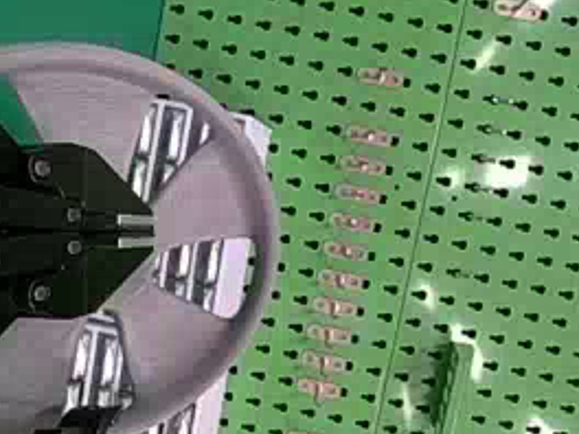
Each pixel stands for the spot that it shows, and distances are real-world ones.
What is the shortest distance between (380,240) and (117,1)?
0.534m

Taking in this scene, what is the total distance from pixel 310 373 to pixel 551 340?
42.3cm

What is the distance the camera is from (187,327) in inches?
16.09

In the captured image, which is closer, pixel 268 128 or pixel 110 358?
pixel 110 358

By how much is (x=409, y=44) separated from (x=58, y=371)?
2.237ft

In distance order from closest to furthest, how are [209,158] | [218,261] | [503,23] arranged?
[209,158] → [218,261] → [503,23]

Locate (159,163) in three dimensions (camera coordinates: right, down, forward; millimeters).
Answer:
(-179, -75, 686)

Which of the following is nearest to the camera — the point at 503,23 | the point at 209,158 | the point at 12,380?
the point at 12,380

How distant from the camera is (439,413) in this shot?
2.495 feet

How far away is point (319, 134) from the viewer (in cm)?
80.3

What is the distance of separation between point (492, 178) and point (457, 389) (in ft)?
1.151

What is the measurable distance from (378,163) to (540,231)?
29.8 centimetres

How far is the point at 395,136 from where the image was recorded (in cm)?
78.5

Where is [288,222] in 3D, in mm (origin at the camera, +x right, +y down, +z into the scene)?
(1, 10, 819)

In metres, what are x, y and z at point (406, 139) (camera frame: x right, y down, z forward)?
(0.198, -0.131, 0.781)

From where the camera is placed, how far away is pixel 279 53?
2.638 ft

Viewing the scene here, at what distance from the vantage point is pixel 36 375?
1.129 ft

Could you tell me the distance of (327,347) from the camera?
0.821 m

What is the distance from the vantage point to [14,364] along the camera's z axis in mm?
335

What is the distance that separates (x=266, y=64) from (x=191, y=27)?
0.462 feet

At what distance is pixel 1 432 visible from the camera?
1.101 ft

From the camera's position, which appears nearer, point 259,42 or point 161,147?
point 161,147

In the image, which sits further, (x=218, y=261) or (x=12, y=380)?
(x=218, y=261)
